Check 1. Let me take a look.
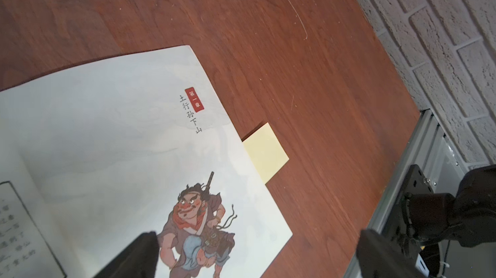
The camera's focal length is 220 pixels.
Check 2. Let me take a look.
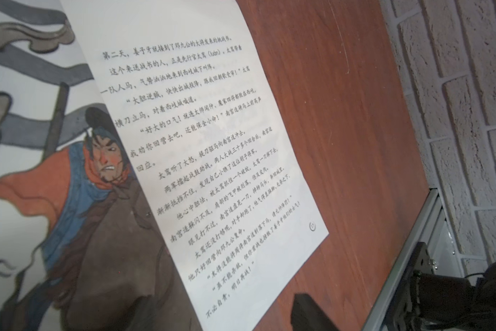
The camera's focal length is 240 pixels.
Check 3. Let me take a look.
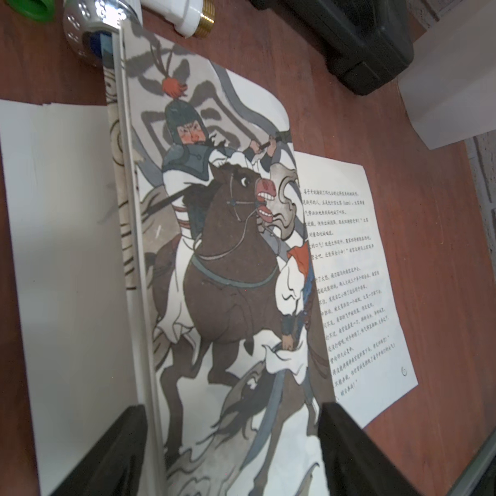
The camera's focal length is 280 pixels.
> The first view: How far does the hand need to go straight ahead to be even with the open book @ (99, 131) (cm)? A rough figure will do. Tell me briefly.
About 9 cm, forward only.
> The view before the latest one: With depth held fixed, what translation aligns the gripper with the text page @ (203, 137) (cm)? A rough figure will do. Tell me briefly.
Go 2 cm left and 3 cm up.
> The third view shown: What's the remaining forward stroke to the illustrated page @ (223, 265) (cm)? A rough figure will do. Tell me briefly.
The illustrated page @ (223, 265) is 6 cm ahead.
